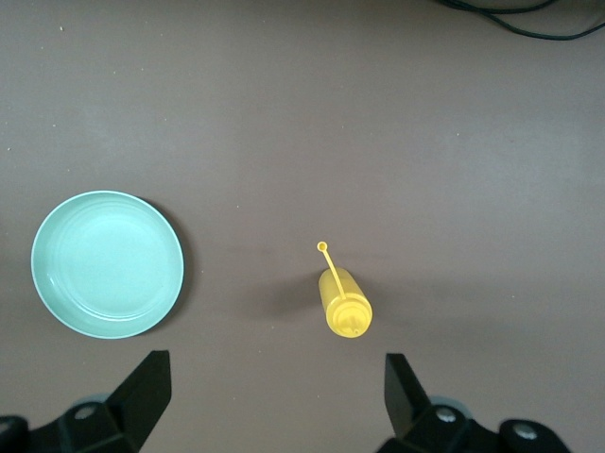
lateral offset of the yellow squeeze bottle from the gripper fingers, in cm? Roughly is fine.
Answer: 5 centimeters right, roughly.
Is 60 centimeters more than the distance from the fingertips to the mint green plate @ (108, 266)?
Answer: Yes
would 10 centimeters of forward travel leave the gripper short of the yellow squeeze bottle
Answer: Yes
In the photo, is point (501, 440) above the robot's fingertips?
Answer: No.
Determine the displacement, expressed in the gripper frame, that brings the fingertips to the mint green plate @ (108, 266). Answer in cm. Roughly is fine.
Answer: It's 26 centimeters left, 3 centimeters down and 34 centimeters forward.
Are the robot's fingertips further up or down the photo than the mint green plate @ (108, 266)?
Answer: The robot's fingertips are further down in the photo.
